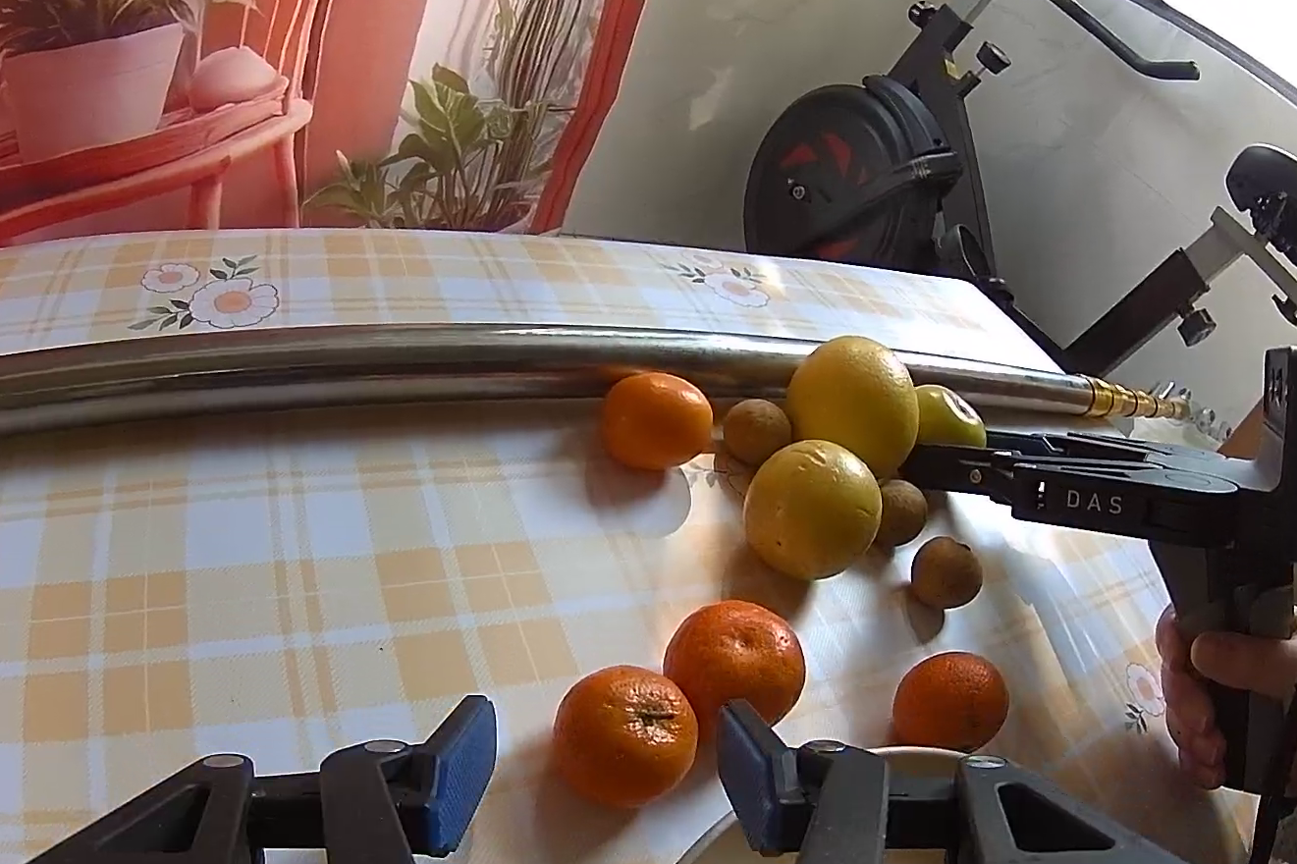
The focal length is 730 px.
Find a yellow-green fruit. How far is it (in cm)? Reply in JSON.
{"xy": [812, 507], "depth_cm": 22.4}
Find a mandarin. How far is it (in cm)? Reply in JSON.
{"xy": [626, 732], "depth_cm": 15.9}
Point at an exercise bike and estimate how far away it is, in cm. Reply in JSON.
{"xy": [861, 174], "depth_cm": 106.5}
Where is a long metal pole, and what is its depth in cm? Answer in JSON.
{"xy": [266, 369], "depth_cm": 21.1}
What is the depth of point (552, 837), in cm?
16.7
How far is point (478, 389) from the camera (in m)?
0.247
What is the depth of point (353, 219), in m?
0.669
